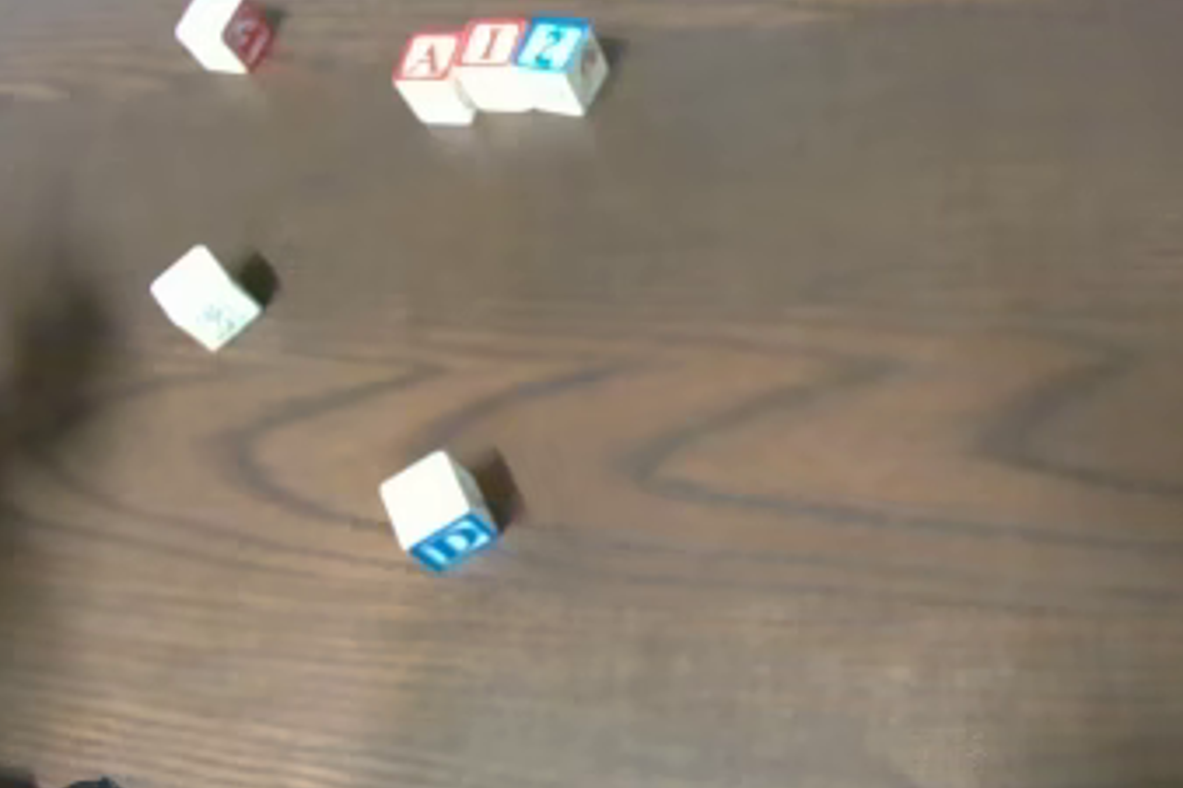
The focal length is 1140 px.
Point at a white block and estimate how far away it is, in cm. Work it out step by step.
Pixel: (208, 306)
Opposite edges: (174, 268), (236, 334)
Apparent size = sqrt((236 - 174)**2 + (334 - 268)**2) = 91 px
Physical size ~ 4.0 cm
Distance from the camera = focal length * physical size / apparent size = 1140 * 4.0 / 91 = 50.1 cm
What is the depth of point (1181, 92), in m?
0.455
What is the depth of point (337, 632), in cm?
45.9
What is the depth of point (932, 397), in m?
0.430
